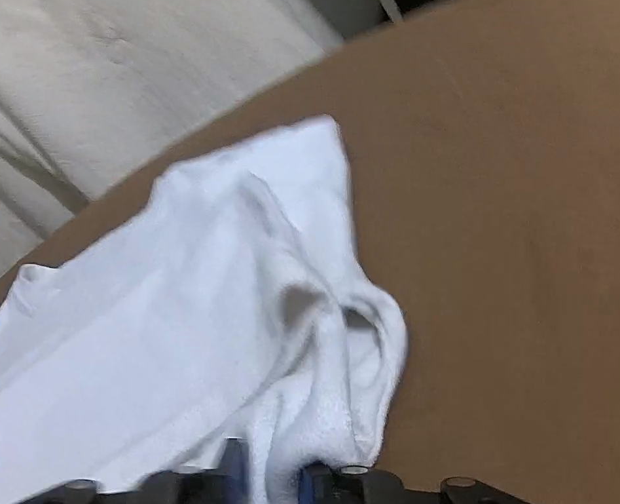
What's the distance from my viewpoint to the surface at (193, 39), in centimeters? 68.2 centimeters
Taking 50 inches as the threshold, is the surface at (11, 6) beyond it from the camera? no
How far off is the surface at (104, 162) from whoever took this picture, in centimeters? 71.3 centimeters
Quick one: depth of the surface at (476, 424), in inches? 4.8 inches
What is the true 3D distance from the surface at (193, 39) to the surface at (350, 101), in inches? 17.1 inches
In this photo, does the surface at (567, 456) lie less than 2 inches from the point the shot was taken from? no
